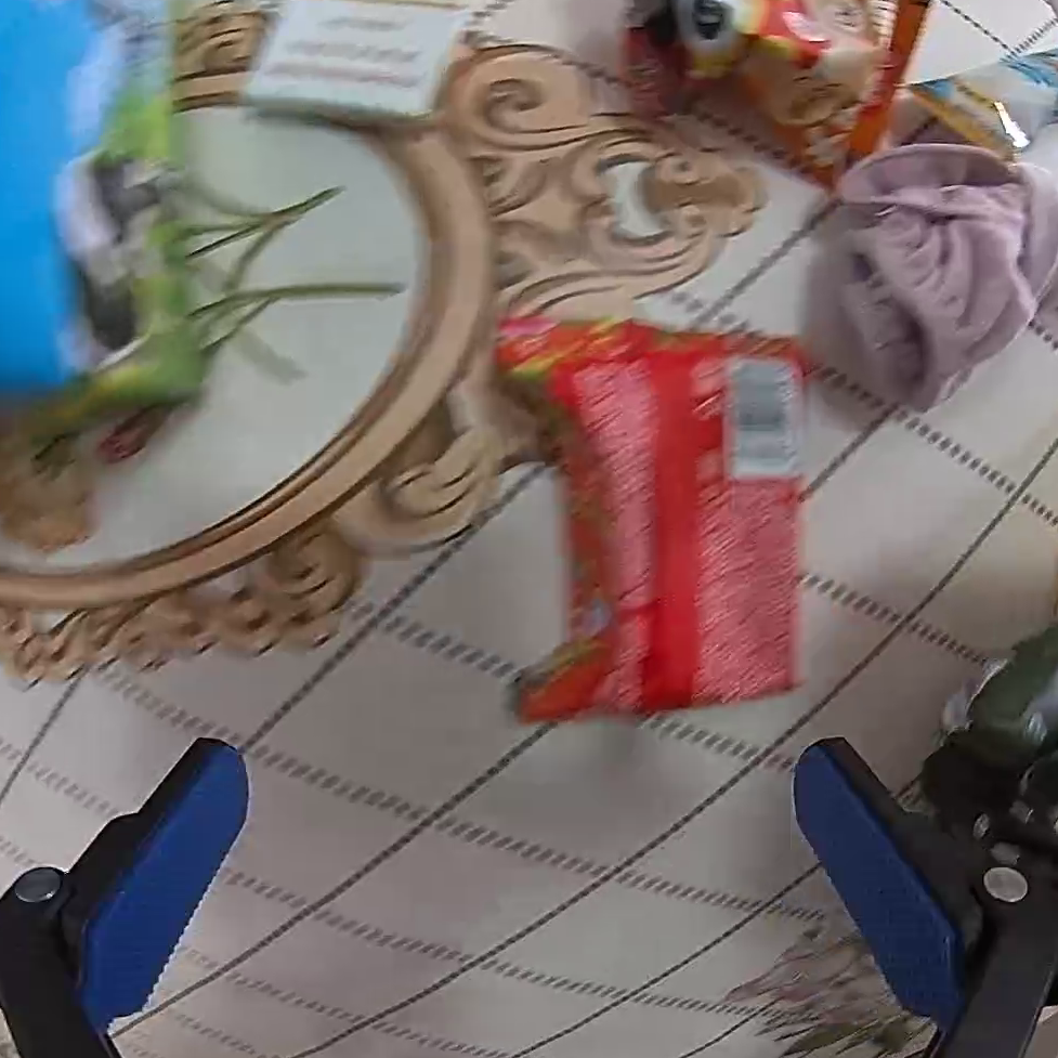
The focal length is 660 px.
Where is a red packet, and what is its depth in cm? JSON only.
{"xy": [674, 433], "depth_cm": 15.5}
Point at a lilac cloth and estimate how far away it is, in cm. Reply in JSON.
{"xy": [956, 243], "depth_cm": 12.0}
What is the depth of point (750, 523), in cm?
16.0
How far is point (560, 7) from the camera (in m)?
0.134
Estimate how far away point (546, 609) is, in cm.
16.4
